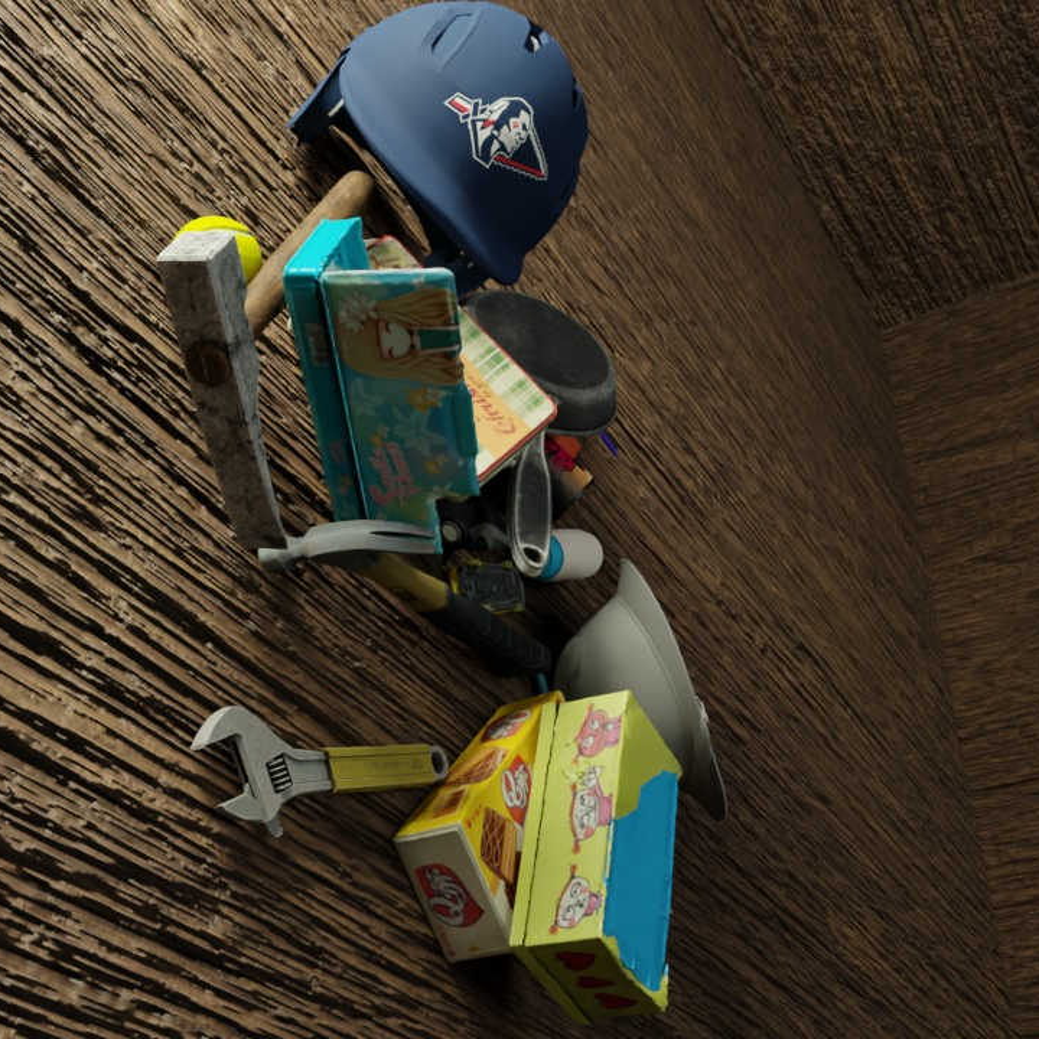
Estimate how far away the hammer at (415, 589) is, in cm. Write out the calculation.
Opposite edges: (259, 548), (552, 669)
Actual size across the view ≈ 24.6 cm
Apparent size = √((552 - 259)² + (669 - 548)²) = 317 px
Focal length ≈ 1320 px
Distance = focal length × actual size / apparent size = 1320 × 24.6 / 317 = 102.4 cm
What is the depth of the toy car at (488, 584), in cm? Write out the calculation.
Opposite edges: (450, 582), (525, 592)
Actual size across the view ≈ 6.7 cm
Apparent size = √((525 - 450)² + (592 - 582)²) = 76 px
Distance = focal length × actual size / apparent size = 1320 × 6.7 / 76 = 116.4 cm
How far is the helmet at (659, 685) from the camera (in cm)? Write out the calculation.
Opposite edges: (554, 670), (726, 810)
Actual size across the view ≈ 20.8 cm
Apparent size = √((726 - 554)² + (810 - 670)²) = 222 px
Distance = focal length × actual size / apparent size = 1320 × 20.8 / 222 = 123.7 cm
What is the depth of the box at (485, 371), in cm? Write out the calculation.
Opposite edges: (387, 234), (507, 467)
Actual size across the view ≈ 20.7 cm
Apparent size = √((507 - 387)² + (467 - 234)²) = 262 px
Distance = focal length × actual size / apparent size = 1320 × 20.7 / 262 = 104.3 cm
